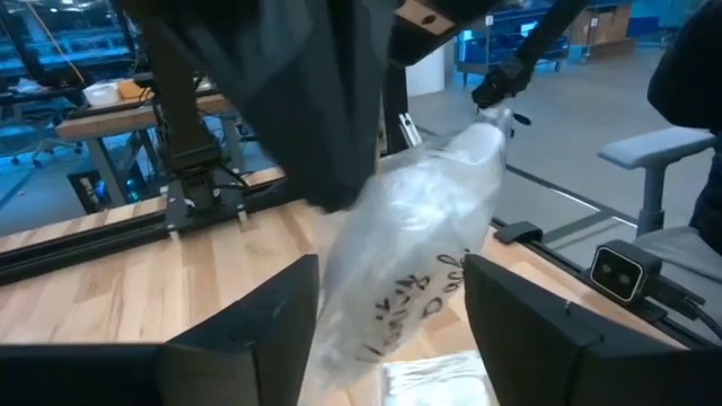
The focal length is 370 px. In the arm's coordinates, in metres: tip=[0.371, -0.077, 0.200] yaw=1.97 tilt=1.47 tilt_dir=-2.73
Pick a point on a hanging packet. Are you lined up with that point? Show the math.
Hanging packet: pixel (417, 236)
Spot straight below the gripper: (397, 269)
Offset right in the picture: about 0.006 m
Offset up in the picture: about -0.010 m (measured parallel to the ground, though from here the point appears above the landing spot)
Picture right, in the arm's axes = (cos(yaw), sin(yaw)) = (cos(1.97), sin(1.97)) = (-0.389, 0.921)
Picture up, in the arm's axes = (-sin(yaw), cos(yaw)) = (-0.921, -0.389)
Move = offset right * picture right + offset up * picture up = 0.006 * (-0.389, 0.921) + (-0.010) * (-0.921, -0.389) = (0.007, 0.009) m
New position = tip + move = (0.371, -0.077) + (0.007, 0.009) = (0.378, -0.068) m
Distance to move = sqrt(0.007^2 + 0.009^2) = 0.011 m
Lined up (within 0.02 m)? 0.011 < 0.02, so yes
